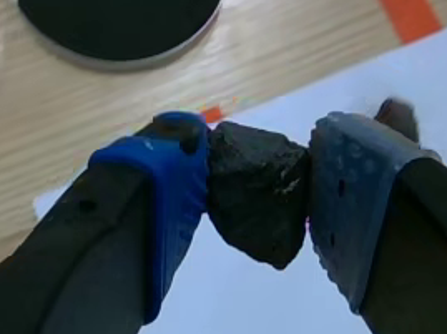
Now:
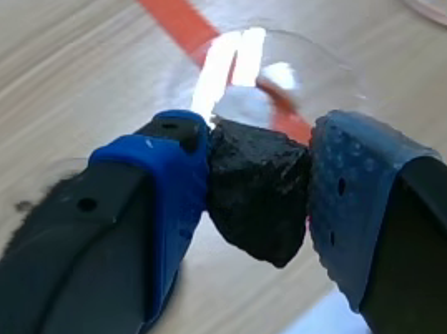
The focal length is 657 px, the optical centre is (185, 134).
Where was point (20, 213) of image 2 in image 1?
out of view
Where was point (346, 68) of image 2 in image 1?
out of view
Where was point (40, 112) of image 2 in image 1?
out of view
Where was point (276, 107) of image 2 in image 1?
out of view
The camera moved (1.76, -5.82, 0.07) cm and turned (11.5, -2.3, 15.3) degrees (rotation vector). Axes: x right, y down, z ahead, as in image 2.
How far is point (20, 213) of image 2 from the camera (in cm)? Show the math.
In image 1: out of view, so can't triangulate
Estimated depth ≈ 28.9 cm
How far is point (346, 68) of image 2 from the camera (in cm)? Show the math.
In image 1: out of view, so can't triangulate
Estimated depth ≈ 31.3 cm
